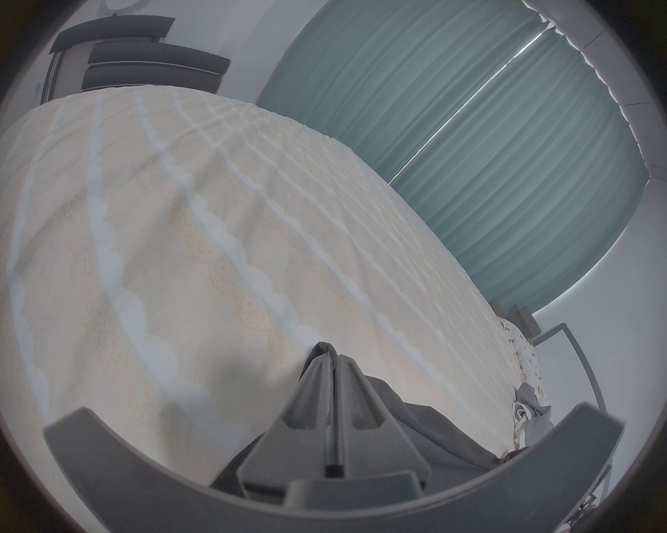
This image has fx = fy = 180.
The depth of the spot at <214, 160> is 0.168 m.
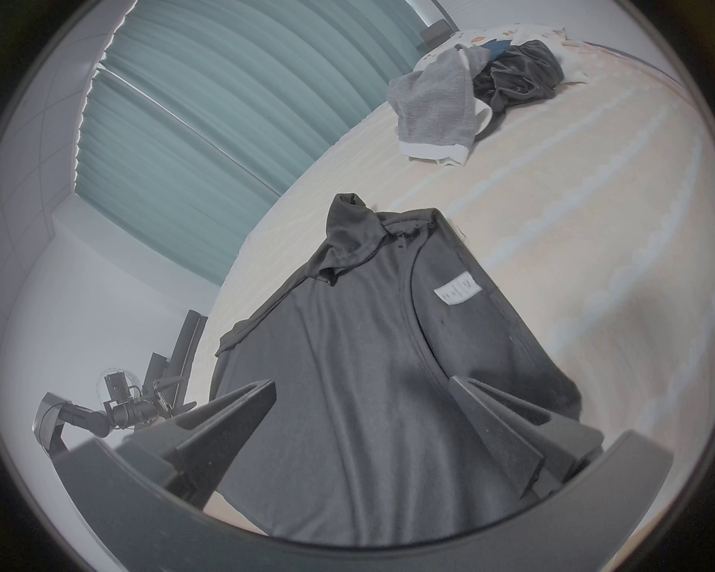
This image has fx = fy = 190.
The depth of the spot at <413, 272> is 0.177 m.
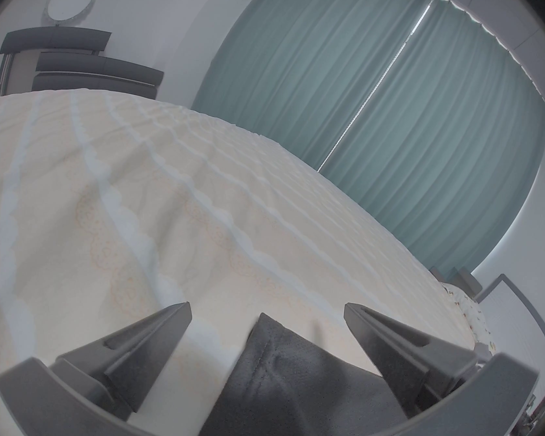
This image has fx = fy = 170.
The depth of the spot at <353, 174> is 1.212 m.
